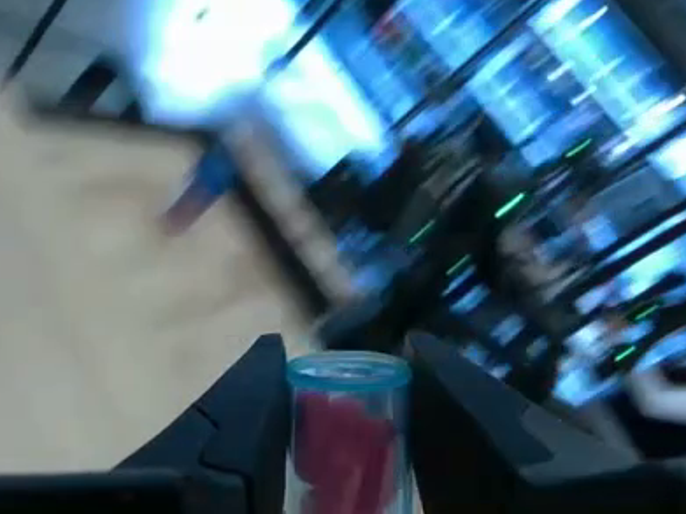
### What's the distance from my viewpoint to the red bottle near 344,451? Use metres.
0.091 metres

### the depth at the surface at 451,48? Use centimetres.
346.4 centimetres

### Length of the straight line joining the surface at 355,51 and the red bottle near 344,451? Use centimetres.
375.4 centimetres

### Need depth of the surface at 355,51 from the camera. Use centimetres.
360.5 centimetres

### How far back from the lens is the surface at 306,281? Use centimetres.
76.7 centimetres

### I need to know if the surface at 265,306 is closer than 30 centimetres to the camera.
no

